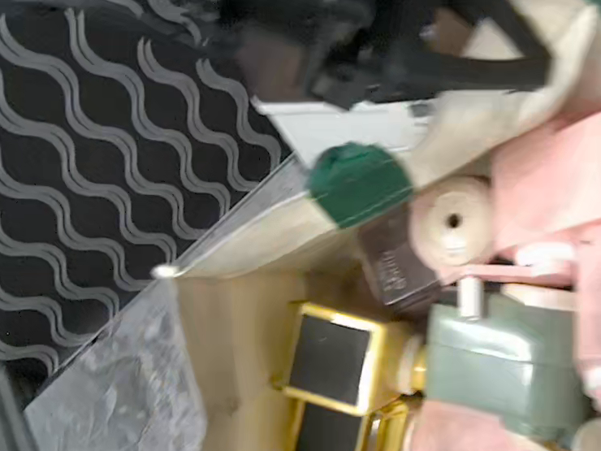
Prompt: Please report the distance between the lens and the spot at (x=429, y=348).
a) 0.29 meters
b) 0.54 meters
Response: a

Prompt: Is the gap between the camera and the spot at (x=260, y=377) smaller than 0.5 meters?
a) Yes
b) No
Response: a

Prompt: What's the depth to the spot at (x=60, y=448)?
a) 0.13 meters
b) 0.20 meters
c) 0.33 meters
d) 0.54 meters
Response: d

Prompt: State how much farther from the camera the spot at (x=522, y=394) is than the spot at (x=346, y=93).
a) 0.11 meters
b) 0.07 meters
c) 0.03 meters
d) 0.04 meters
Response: d

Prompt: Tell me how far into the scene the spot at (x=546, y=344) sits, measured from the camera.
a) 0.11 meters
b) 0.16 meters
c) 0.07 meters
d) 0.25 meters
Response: d

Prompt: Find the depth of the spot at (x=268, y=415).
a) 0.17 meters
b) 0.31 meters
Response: b

